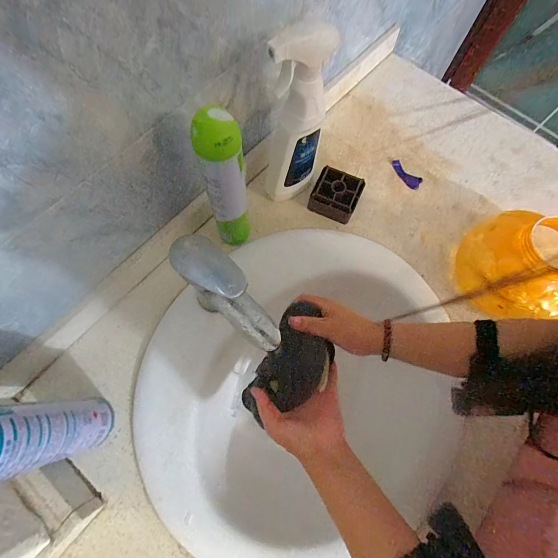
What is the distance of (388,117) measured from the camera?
67.5 cm

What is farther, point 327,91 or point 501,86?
point 501,86

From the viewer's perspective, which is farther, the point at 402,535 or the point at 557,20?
the point at 557,20

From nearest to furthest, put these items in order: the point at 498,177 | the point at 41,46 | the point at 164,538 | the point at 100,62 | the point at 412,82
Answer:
the point at 41,46
the point at 100,62
the point at 164,538
the point at 498,177
the point at 412,82

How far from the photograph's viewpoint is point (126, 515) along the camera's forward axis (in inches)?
15.77

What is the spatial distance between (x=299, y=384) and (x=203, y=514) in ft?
0.67

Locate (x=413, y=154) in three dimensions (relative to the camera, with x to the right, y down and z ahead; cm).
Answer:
(26.5, -24.6, 62.1)

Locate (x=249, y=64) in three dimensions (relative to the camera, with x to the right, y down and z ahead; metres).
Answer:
(-0.039, -0.280, 0.410)

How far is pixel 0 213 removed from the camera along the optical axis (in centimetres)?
27.9

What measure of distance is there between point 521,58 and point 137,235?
1.74m

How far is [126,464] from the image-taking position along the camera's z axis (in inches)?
16.59

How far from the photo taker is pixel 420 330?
15.83 inches

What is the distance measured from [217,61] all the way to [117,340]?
15.81 inches

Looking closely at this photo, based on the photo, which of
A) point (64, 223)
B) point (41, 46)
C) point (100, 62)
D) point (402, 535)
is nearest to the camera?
point (41, 46)

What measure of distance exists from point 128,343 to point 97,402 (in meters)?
0.09

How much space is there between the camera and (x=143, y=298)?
0.50 metres

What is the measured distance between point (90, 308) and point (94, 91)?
0.30 metres

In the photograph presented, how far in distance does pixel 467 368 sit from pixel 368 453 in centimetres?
21.7

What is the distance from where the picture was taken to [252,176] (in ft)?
1.82

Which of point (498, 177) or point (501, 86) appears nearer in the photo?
point (498, 177)

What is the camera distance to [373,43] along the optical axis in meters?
0.66

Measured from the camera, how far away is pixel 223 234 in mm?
525

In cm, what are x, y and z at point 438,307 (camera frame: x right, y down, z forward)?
(25.9, 4.6, 51.2)
